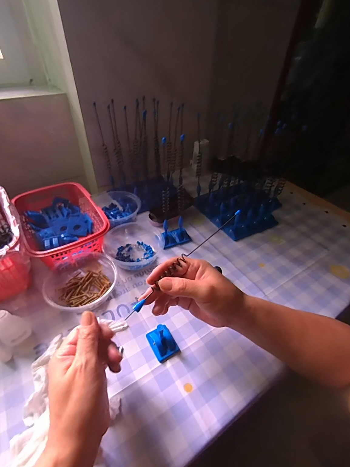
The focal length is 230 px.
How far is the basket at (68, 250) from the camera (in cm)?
48.5
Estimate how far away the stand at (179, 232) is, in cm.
50.7
